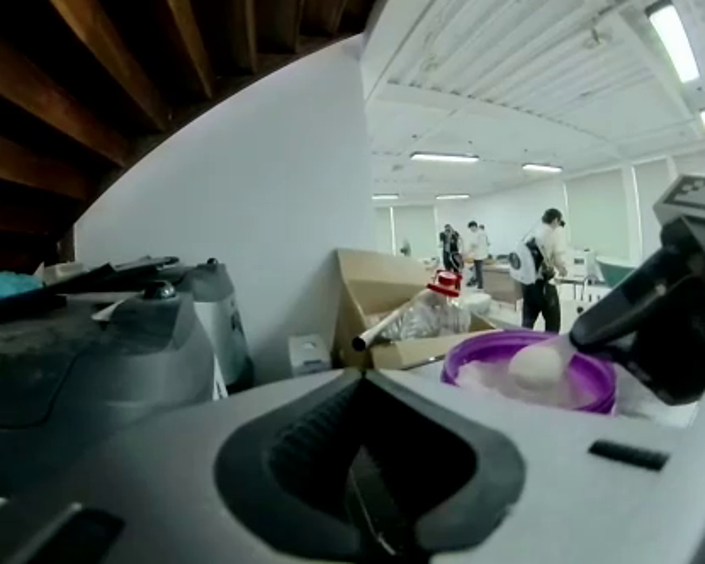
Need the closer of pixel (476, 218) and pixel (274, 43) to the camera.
pixel (274, 43)
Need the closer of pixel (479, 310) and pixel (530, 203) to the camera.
pixel (479, 310)
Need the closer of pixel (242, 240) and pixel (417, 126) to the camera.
pixel (242, 240)
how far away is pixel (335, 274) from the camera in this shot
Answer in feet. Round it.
5 feet
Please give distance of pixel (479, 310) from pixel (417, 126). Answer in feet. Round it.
10 feet
